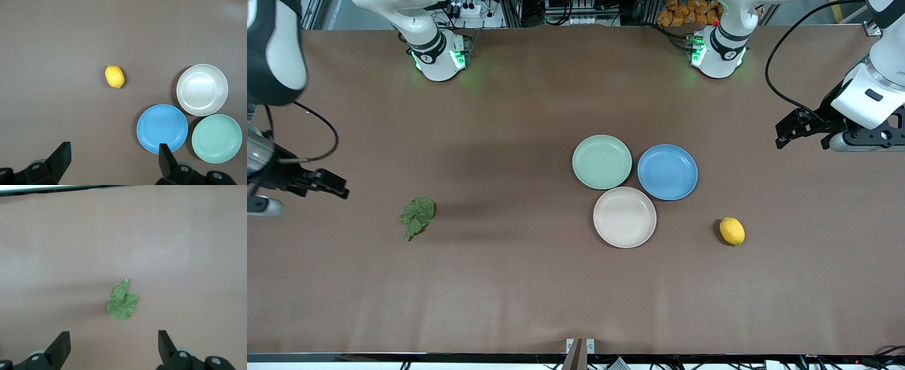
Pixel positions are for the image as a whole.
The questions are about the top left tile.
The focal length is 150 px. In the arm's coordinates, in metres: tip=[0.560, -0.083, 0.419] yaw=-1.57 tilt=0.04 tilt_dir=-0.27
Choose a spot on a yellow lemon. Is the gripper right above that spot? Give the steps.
Yellow lemon: at (115, 76)
Going straight down, the gripper lands at: (121, 104)
Gap right in the picture ≈ -0.018 m
Gap up in the picture ≈ 0.106 m
Picture right, in the arm's axes = (cos(yaw), sin(yaw)) = (cos(-1.57), sin(-1.57)) = (0.001, -1.000)
Picture up, in the arm's axes = (-sin(yaw), cos(yaw)) = (1.000, 0.001)
Move = gap right · picture right + gap up · picture up = -0.018 · (0.001, -1.000) + 0.106 · (1.000, 0.001) = (0.106, 0.018) m
Goal = tip + move = (0.560, -0.083) + (0.106, 0.018) = (0.666, -0.065) m
Distance to move = √(0.106² + 0.018²) = 0.108 m
Lined up (within 0.02 m)? 0.108 ≥ 0.02, so no
